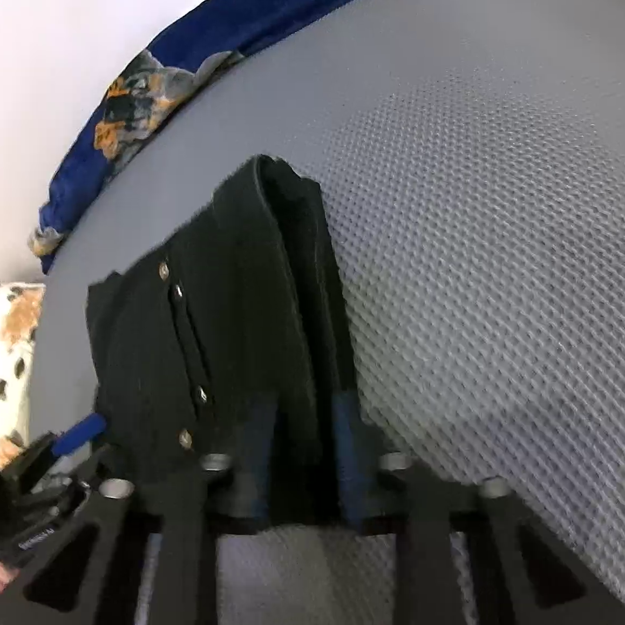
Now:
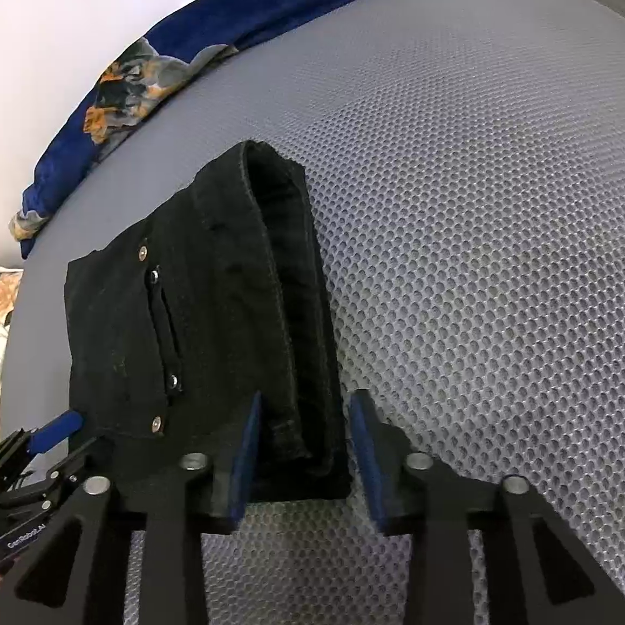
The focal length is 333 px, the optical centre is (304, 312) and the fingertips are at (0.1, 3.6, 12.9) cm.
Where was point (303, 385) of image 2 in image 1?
[320, 389]
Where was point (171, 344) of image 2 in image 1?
[197, 357]
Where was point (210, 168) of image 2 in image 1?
[226, 187]
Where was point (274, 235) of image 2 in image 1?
[291, 251]
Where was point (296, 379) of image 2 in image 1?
[314, 384]
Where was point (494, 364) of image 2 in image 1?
[512, 354]
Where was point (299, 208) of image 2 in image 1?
[313, 228]
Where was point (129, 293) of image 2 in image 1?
[153, 311]
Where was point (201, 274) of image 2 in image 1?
[223, 289]
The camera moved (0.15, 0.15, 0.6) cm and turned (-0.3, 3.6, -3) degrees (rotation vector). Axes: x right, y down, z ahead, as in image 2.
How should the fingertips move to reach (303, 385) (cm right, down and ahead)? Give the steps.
In image 1: (320, 389)
Lens distortion: small
Without the rotation = (320, 389) rotated by (0.3, -3.6, 3) degrees = (295, 387)
Parallax in x = 295 - 303 = -8 px, too small to triangulate
Depth by eye ~ 13.9 cm
Right of the camera = (x - centre x) * depth / focal length = (303 - 304) * 13.9 / 333 = 0.0 cm
Down from the camera = (y - centre y) * depth / focal length = (385 - 312) * 13.9 / 333 = 3.0 cm
Offset = (right, down, depth) - fingertips = (0.0, 3.0, 13.9) - (0.1, 3.6, 12.9) = (-0.1, -0.6, 1.0) cm
Would the fingertips close on that exact spot? maybe
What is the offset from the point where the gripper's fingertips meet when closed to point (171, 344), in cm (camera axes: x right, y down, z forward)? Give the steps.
In image 1: (197, 357)
Lens distortion: small
Without the rotation = (197, 357) rotated by (0.3, -3.6, 3) degrees = (171, 350)
Parallax in y = 350 - 344 = 6 px, too small to triangulate
Depth by eye ~ 17.3 cm
Right of the camera ~ -7.3 cm
Down from the camera ~ 1.7 cm
Offset = (right, down, depth) - fingertips = (-7.3, 1.7, 17.3) - (0.1, 3.6, 12.9) = (-7.4, -1.9, 4.4) cm
Would the fingertips close on that exact spot? no
